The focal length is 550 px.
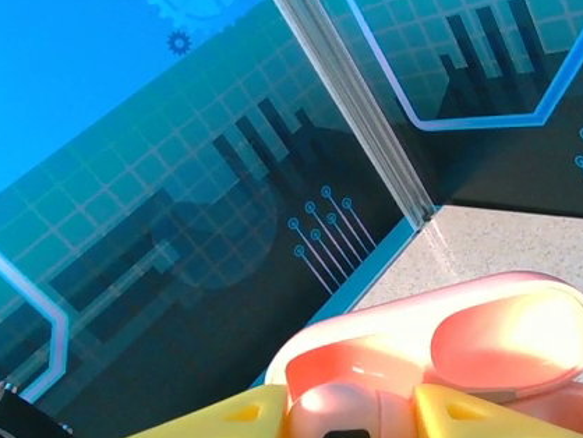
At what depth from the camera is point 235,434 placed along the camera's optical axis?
0.07 metres

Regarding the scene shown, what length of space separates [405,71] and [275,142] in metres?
0.21

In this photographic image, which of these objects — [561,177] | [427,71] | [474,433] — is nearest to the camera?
[474,433]

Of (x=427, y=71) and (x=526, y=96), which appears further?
(x=427, y=71)

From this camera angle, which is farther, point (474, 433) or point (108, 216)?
point (108, 216)

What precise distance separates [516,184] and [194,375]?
51.2cm

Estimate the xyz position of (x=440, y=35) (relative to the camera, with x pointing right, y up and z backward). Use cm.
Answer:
(18.2, 22.4, -64.8)

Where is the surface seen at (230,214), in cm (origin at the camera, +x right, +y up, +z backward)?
(-8.2, 0.7, -76.9)

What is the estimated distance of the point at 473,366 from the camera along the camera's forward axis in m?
0.10

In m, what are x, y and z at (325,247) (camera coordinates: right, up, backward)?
(0.055, -0.044, -0.851)

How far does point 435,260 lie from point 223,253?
0.983ft

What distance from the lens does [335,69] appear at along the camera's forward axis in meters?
0.81

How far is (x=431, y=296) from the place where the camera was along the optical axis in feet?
0.33

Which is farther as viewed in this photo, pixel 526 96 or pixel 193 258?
pixel 193 258

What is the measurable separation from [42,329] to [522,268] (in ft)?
1.90

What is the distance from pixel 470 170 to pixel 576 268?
0.22m

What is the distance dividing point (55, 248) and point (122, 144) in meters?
0.15

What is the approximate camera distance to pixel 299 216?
823 millimetres

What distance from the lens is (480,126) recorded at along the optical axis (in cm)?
70.0

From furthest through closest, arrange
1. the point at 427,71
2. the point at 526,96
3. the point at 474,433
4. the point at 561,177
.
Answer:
the point at 427,71 > the point at 561,177 > the point at 526,96 > the point at 474,433

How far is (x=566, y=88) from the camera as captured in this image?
1.848ft

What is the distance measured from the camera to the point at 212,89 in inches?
29.09

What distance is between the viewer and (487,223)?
76.5cm
